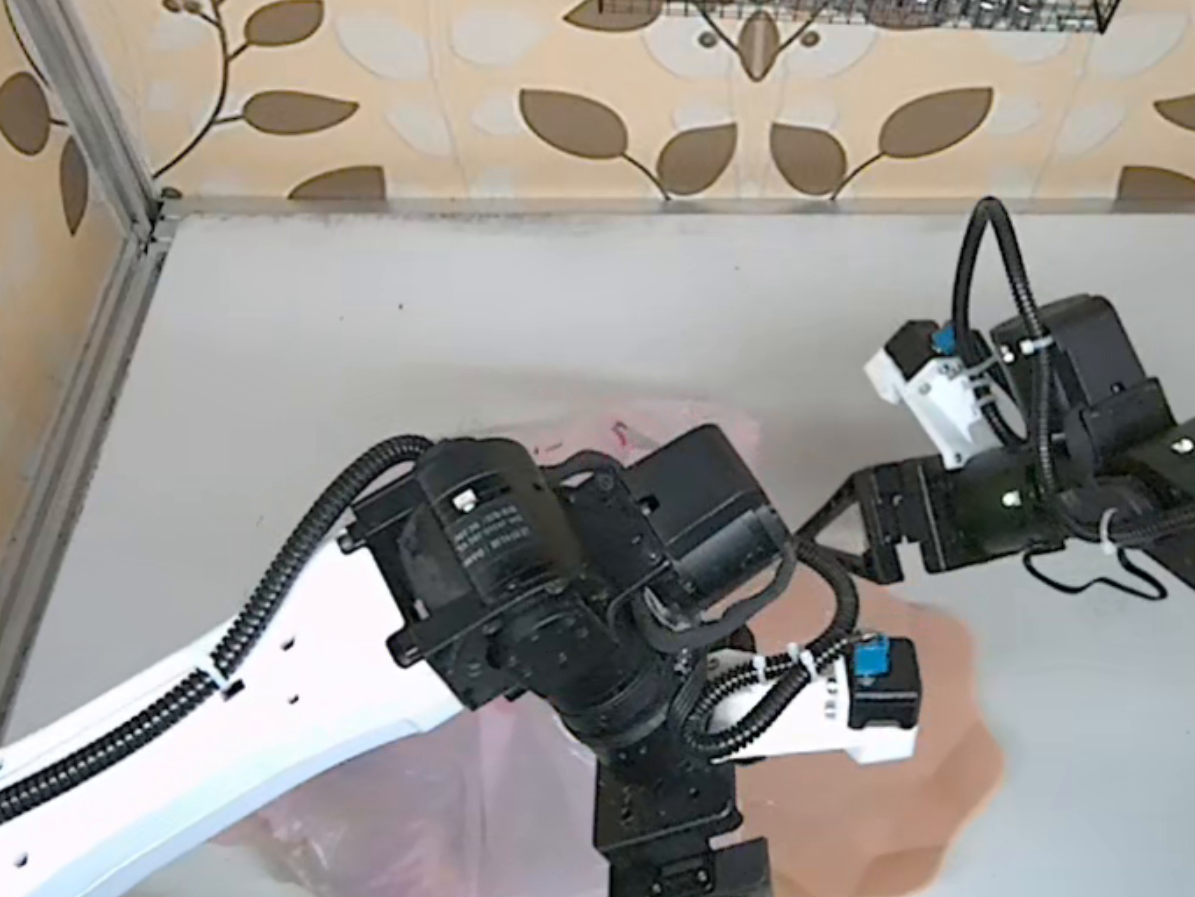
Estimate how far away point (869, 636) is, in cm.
52.7
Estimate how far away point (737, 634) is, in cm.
50.8
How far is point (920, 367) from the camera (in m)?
0.76
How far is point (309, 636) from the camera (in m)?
0.42
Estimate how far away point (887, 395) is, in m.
0.78
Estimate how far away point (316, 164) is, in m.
1.24
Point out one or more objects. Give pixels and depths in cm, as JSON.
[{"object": "aluminium frame post", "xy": [139, 183], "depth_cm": 123.9}]
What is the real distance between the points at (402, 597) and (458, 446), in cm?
6.6
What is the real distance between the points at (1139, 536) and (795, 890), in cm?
34.2
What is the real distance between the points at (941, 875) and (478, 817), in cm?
28.8
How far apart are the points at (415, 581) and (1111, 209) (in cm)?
100.0
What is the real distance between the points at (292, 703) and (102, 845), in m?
0.07
